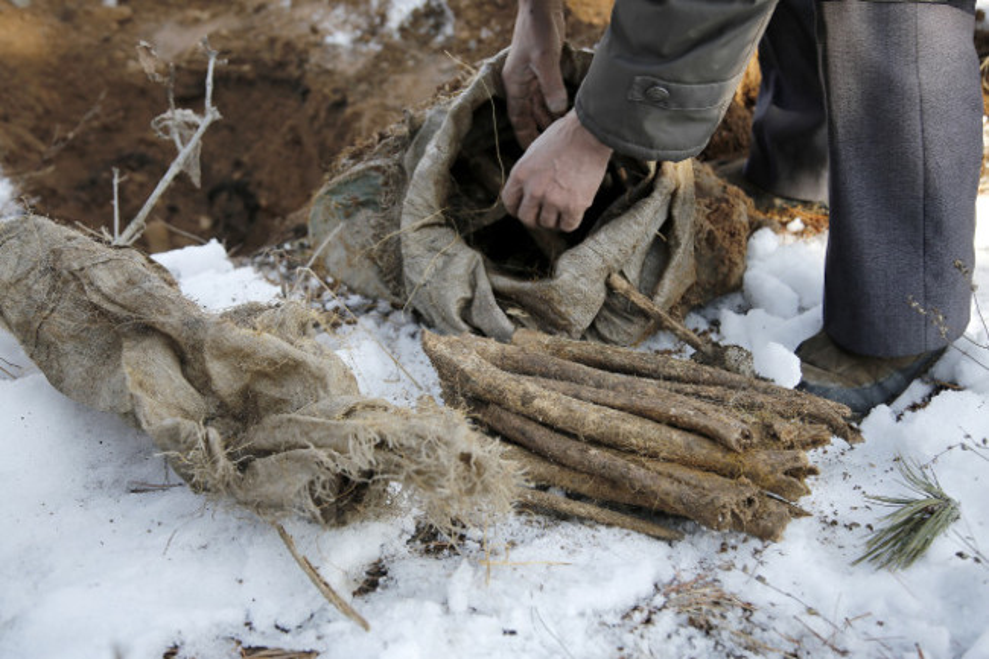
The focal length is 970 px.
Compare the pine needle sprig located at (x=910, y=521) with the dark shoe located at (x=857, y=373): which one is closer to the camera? The pine needle sprig.
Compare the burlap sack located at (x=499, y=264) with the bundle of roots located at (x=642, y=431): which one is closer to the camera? The bundle of roots.
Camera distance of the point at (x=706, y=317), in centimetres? 124.9 centimetres.
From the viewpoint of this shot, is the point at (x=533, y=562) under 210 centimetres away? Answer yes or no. Yes.
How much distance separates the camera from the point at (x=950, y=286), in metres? 1.040 metres.
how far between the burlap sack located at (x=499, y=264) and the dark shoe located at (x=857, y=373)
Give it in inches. 18.1 inches.
